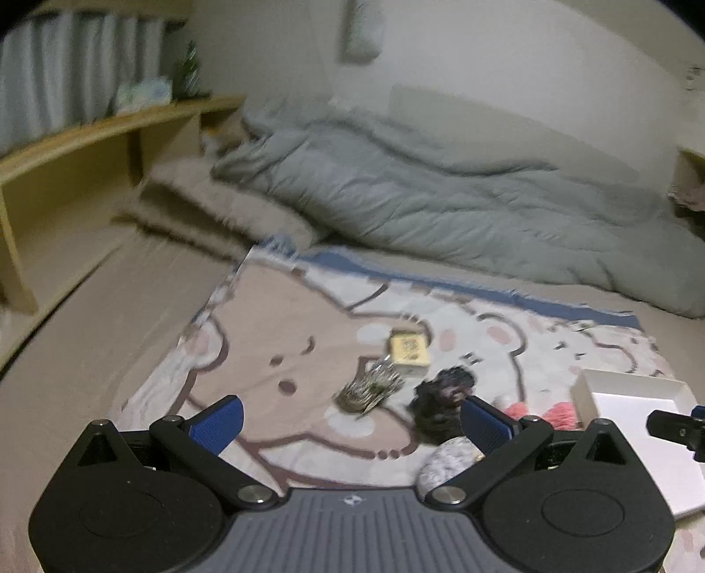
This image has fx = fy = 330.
For the small yellow box seen at 407,347, the width is 5.6 cm.
Measured in 3D, the distance from the shallow white box seen at 622,399 to the small yellow box seen at 407,347 is 41.7 cm.
The small yellow box seen at 407,347 sits 46.6 cm from the camera.
